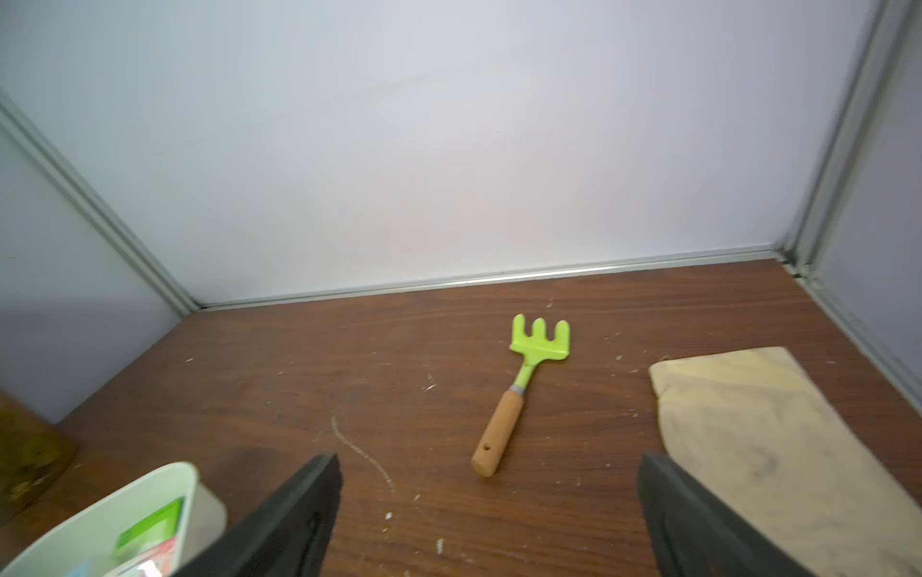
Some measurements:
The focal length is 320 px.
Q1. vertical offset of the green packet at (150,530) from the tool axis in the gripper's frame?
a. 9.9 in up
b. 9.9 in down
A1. b.

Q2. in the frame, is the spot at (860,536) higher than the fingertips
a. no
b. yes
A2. a.

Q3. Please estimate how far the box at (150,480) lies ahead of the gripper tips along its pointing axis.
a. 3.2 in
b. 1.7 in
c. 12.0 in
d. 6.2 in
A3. d.

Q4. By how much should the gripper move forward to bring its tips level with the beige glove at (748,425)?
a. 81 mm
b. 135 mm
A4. b.

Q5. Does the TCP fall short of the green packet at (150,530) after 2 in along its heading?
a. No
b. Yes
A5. b.

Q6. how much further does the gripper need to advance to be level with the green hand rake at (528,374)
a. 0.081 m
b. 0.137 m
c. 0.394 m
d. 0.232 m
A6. d.

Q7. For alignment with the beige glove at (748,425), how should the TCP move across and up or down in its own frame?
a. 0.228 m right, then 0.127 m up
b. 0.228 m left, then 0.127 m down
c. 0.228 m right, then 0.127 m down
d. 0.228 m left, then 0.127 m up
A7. c.

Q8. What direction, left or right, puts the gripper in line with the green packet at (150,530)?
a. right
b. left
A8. b.

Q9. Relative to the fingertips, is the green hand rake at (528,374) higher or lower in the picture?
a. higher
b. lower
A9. a.

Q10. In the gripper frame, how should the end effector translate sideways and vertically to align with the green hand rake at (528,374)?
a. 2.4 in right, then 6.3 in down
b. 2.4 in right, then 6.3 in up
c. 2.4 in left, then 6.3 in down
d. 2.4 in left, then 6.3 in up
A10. a.

